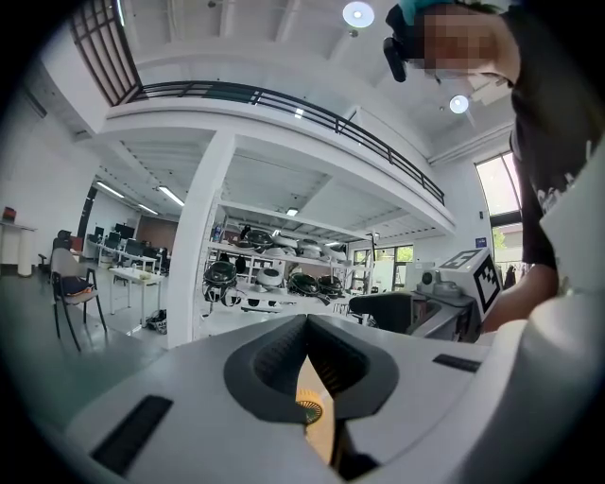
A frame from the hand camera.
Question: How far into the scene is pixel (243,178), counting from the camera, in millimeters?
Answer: 2550

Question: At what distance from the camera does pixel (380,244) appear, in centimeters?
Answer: 539.3

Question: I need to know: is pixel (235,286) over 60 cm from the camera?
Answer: Yes.

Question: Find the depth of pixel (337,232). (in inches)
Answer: 71.9

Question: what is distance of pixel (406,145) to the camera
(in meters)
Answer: 3.170

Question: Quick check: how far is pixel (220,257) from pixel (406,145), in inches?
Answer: 210.5

